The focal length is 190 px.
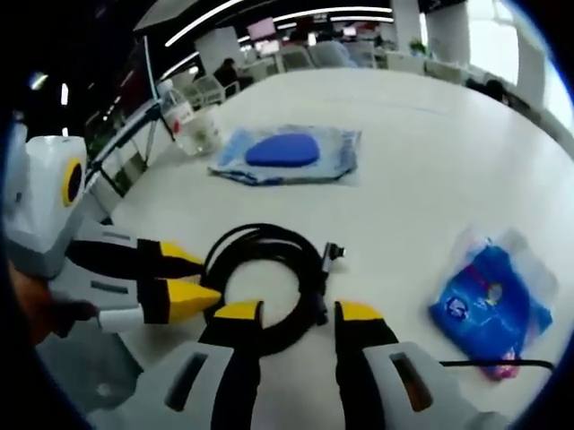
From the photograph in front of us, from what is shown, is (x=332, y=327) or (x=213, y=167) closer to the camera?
(x=332, y=327)

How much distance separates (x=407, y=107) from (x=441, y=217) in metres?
0.307

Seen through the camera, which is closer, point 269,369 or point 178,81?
point 269,369

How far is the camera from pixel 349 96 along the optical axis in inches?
15.30

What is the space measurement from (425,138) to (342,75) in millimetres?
548

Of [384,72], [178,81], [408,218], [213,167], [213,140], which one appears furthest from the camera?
[178,81]

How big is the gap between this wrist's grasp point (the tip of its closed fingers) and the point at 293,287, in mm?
22

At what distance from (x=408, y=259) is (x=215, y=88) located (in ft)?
10.644

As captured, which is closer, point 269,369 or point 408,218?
point 269,369

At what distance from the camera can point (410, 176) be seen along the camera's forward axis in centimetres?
19.1

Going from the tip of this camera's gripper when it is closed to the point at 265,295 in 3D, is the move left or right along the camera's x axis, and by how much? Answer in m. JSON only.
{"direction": "left", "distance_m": 0.037}

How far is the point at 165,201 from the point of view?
0.267 m

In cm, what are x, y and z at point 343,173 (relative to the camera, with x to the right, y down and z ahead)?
(5.1, -4.8, 19.5)

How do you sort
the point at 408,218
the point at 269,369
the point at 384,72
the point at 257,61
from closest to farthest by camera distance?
1. the point at 269,369
2. the point at 408,218
3. the point at 384,72
4. the point at 257,61

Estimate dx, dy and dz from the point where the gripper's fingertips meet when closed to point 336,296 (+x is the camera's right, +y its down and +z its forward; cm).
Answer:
(1.9, 0.4, 0.5)

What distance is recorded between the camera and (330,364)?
0.334 ft

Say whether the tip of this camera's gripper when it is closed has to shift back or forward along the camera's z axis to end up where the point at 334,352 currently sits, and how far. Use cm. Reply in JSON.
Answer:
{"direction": "back", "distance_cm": 2.1}

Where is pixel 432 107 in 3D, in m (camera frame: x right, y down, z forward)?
(0.332, -0.271, 0.312)

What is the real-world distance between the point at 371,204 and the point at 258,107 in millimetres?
429

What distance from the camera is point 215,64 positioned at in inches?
136.05

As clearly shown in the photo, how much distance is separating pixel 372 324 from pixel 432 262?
9.7cm

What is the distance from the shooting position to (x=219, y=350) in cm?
5.8

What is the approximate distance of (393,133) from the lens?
0.253 m

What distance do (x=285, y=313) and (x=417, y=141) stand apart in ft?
0.944

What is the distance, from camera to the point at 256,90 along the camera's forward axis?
0.646 meters

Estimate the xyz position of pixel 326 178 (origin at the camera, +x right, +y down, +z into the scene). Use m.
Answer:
(0.034, -0.044, 0.205)

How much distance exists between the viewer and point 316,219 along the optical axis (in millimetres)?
182
